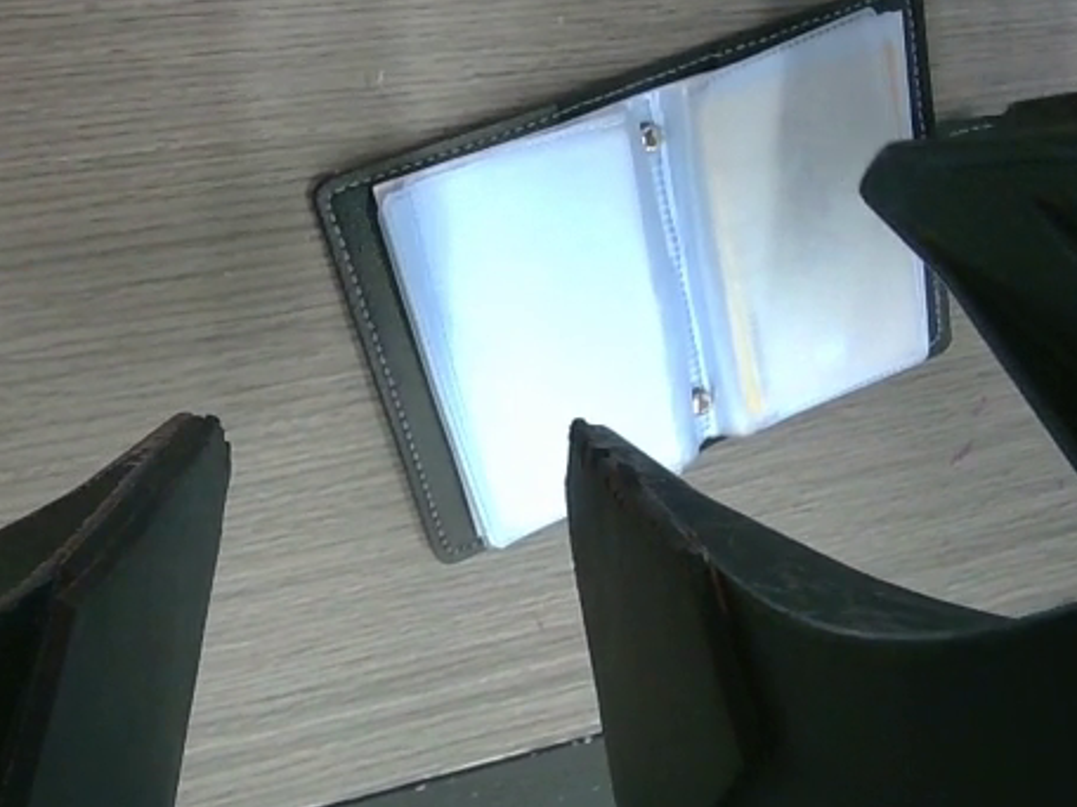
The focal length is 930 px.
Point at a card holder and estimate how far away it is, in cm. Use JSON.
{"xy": [650, 256], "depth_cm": 22.4}
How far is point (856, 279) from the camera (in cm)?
24.0
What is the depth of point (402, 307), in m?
0.216
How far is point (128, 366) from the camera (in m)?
0.205
